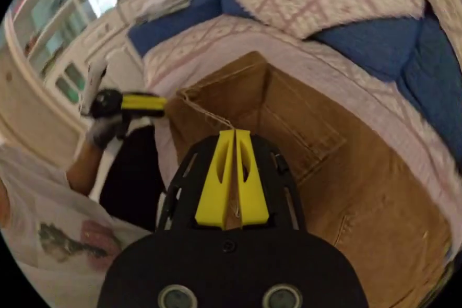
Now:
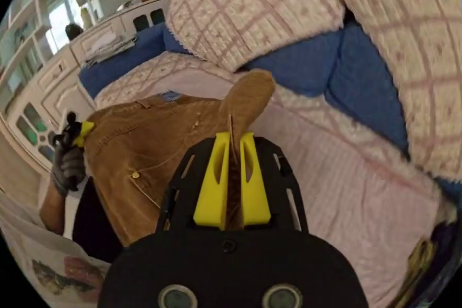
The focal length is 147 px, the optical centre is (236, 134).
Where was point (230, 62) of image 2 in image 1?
[300, 28]
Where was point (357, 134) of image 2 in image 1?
[424, 132]
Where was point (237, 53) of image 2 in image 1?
[310, 19]
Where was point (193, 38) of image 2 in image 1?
[258, 0]
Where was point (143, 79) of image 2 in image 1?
[197, 39]
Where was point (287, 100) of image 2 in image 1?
[361, 79]
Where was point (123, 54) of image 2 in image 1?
[177, 14]
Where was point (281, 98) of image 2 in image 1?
[354, 75]
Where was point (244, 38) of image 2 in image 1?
[320, 4]
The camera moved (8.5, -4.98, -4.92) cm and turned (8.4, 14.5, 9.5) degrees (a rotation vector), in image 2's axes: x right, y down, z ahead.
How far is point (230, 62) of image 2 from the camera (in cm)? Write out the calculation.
Match in image 1: (300, 28)
Lens distortion: too large to triangulate
Depth ≈ 59.9 cm
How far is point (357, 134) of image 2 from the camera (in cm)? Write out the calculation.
Match in image 1: (424, 132)
Lens distortion: too large to triangulate
Depth ≈ 40.1 cm
